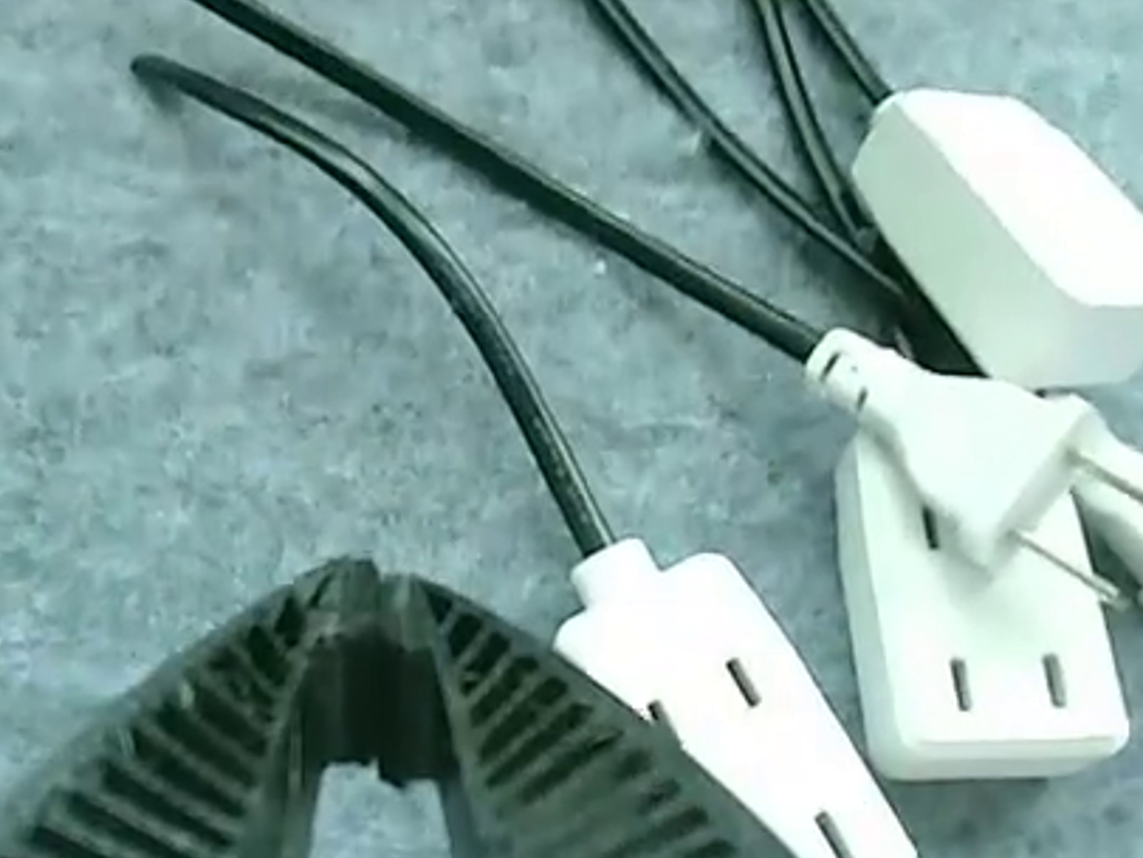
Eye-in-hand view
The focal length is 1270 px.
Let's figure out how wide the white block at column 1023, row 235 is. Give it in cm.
3.5
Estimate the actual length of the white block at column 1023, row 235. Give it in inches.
2.2
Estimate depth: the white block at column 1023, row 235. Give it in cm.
18.2
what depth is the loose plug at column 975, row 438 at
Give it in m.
0.171
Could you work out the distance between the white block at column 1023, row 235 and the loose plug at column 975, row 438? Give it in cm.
3.2
